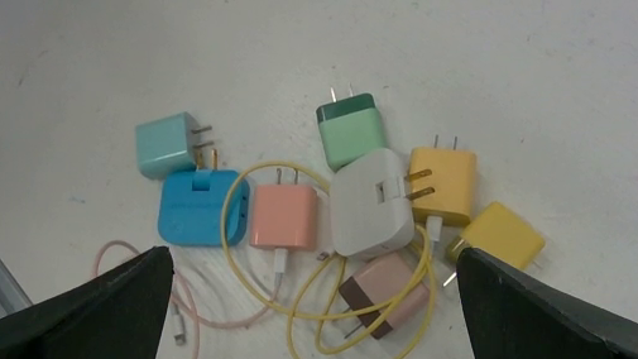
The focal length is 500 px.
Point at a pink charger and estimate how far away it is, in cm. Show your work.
Position in the image: (284, 207)
Opposite edges: (253, 208), (316, 211)
Size in the image = √((316 − 253)² + (211 − 208)²) = 63 px
Actual size ≈ 4.3 cm
Distance = focal length × actual size / size in the image = 500 × 4.3 / 63 = 34.1 cm
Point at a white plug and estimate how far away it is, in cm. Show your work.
Position in the image: (372, 205)
Opposite edges: (363, 157), (376, 255)
Size in the image = √((376 − 363)² + (255 − 157)²) = 99 px
Actual size ≈ 6.5 cm
Distance = focal length × actual size / size in the image = 500 × 6.5 / 99 = 32.8 cm
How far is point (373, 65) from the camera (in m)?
0.370
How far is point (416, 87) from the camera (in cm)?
35.7
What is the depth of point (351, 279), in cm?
31.0
